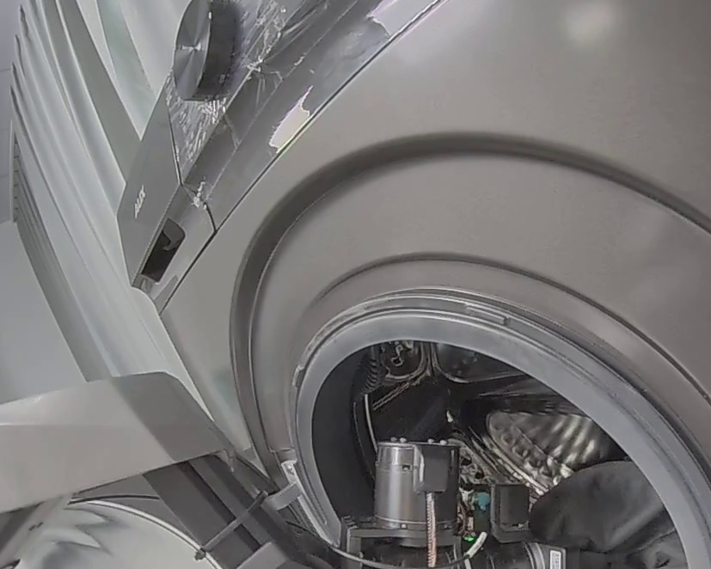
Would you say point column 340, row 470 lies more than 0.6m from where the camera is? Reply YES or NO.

NO

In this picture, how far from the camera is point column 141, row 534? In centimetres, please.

33.8cm

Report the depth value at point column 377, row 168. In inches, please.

8.0in

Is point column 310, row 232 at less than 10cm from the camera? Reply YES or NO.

NO

